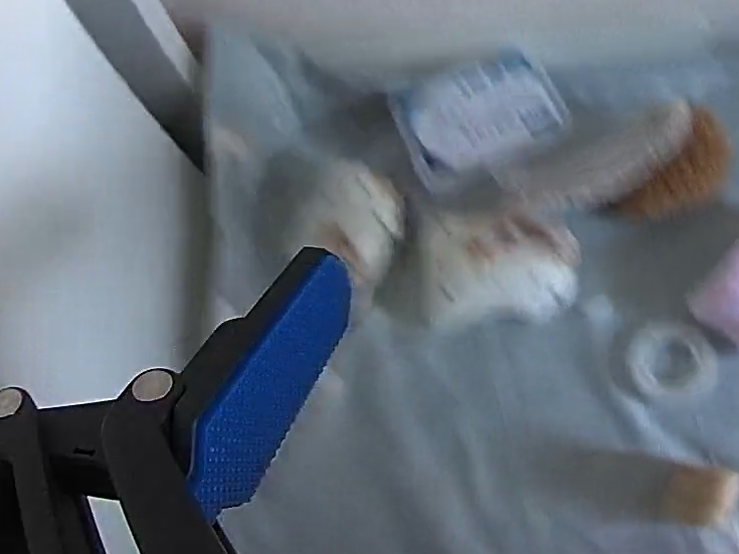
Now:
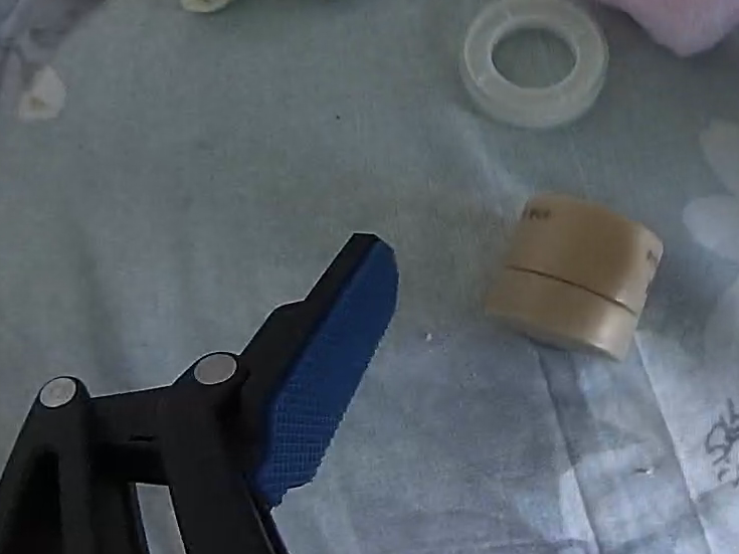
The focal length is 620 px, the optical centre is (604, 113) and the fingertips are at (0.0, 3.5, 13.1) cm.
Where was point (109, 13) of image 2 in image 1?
[361, 326]
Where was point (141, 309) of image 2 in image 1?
[446, 520]
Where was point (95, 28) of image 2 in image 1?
[353, 338]
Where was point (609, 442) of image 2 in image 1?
out of view
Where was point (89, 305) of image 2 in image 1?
[403, 518]
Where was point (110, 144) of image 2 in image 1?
[401, 424]
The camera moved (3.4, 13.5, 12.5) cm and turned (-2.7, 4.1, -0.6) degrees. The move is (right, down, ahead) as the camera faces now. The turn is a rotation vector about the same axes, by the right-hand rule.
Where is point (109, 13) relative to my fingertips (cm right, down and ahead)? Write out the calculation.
Match in image 1: (361, 326)
Lens distortion: too large to triangulate
Depth by eye: about 17.9 cm
Right of the camera: about -19.0 cm
Down from the camera: about -3.8 cm
Offset = (right, down, depth) - fingertips = (-19.0, -3.8, 17.9) - (0.0, 3.5, 13.1) = (-19.0, -7.3, 4.8) cm
Between the fingers? no
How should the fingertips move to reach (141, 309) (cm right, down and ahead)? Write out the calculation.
Match in image 1: (446, 520)
Lens distortion: too large to triangulate
Depth by eye: about 13.2 cm
Right of the camera: about -13.1 cm
Down from the camera: about 5.5 cm
Offset = (right, down, depth) - fingertips = (-13.1, 5.5, 13.2) - (0.0, 3.5, 13.1) = (-13.1, 2.0, 0.1) cm
Between the fingers? no
